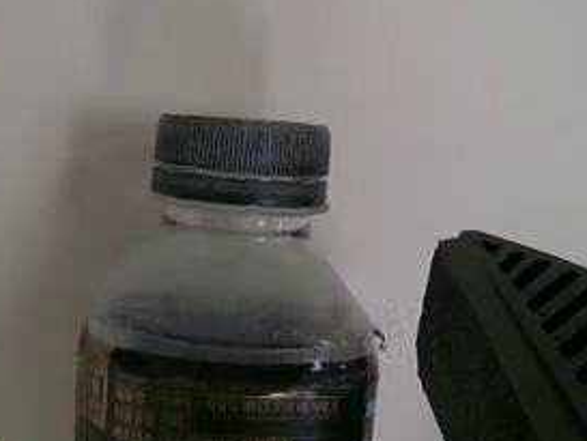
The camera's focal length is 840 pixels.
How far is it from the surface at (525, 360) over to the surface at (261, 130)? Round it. 9cm
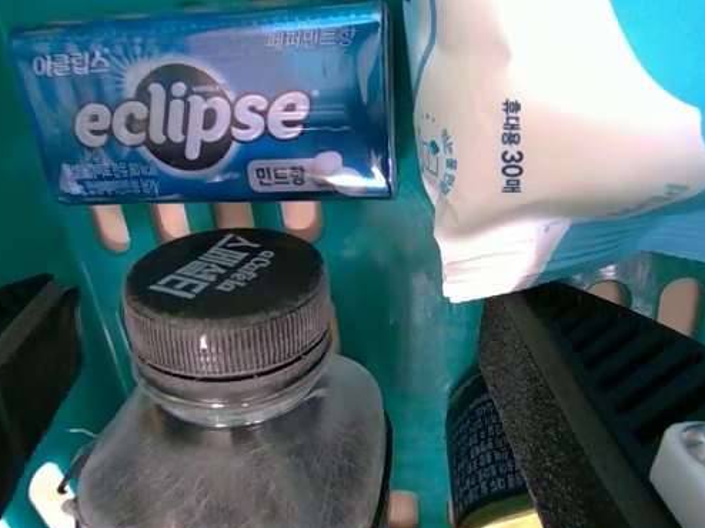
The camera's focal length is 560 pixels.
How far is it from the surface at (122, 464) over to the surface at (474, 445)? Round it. 8cm
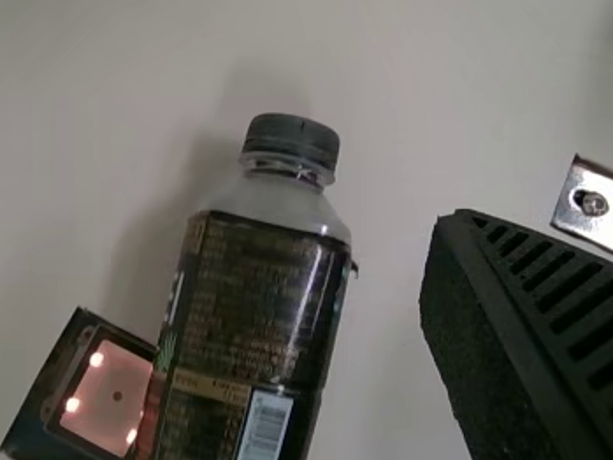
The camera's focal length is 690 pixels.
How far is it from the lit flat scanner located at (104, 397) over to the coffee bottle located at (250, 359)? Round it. 9cm
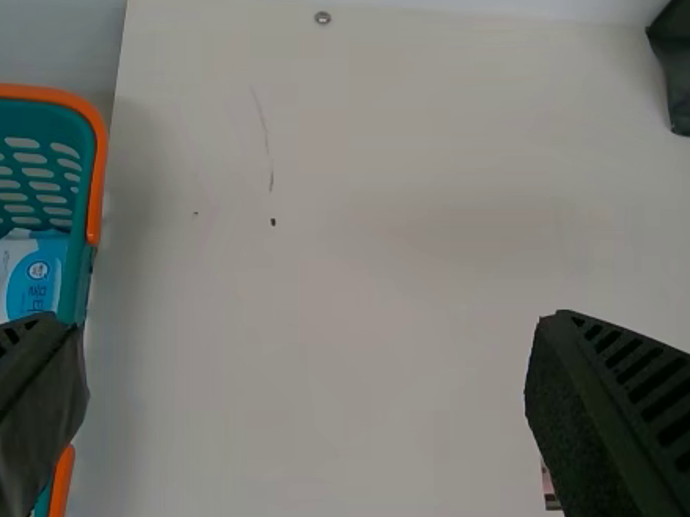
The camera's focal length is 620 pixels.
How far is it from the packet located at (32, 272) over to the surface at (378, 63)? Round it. 35cm
